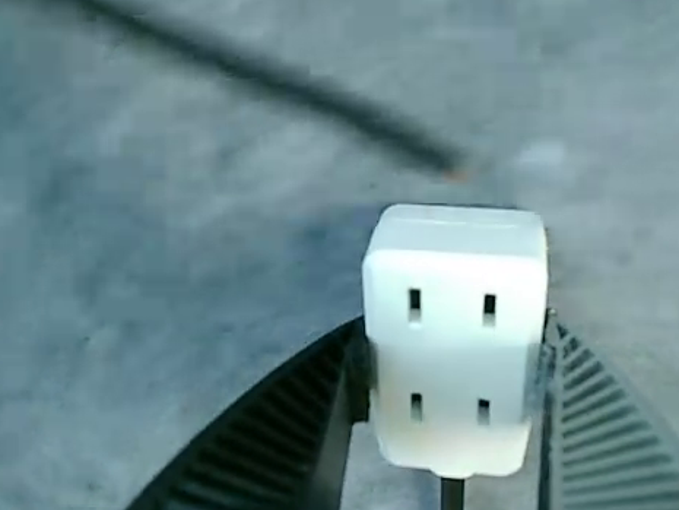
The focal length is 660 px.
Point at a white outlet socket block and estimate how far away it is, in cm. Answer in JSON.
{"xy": [453, 329], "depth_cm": 12.9}
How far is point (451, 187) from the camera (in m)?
0.139
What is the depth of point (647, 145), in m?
0.131
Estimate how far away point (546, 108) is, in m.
0.130
